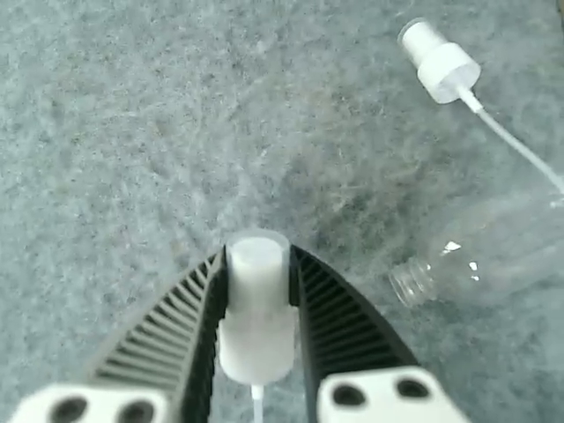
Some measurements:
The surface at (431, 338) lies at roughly 17 cm from the camera.
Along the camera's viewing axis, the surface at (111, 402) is 7 cm out.
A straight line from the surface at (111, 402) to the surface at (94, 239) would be 14 cm long.
